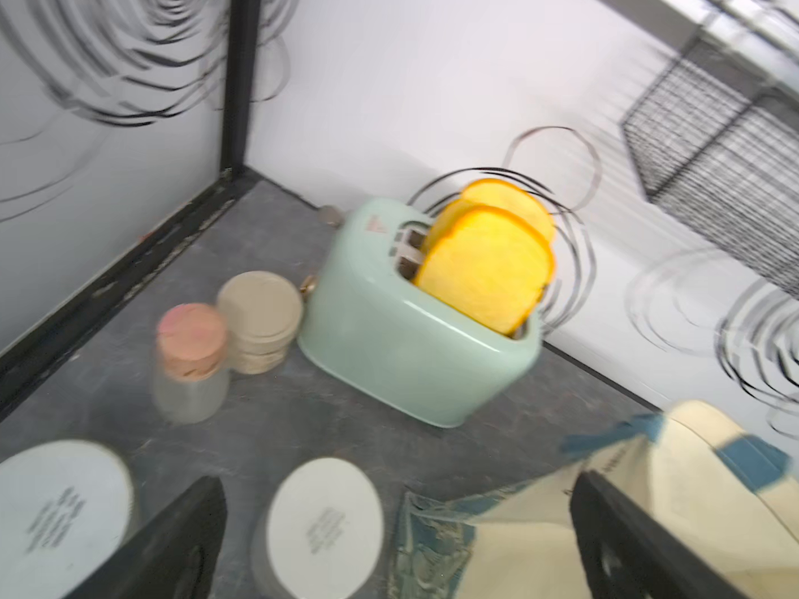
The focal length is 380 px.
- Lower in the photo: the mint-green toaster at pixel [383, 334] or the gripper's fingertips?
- The gripper's fingertips.
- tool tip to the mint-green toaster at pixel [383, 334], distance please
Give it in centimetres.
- About 26.0 centimetres.
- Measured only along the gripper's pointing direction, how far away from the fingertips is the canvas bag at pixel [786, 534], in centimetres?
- About 12.5 centimetres.
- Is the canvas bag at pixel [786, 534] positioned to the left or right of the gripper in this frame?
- Right.
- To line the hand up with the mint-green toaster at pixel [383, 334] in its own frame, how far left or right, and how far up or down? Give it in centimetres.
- 1.2 centimetres to the left, 11.7 centimetres down.
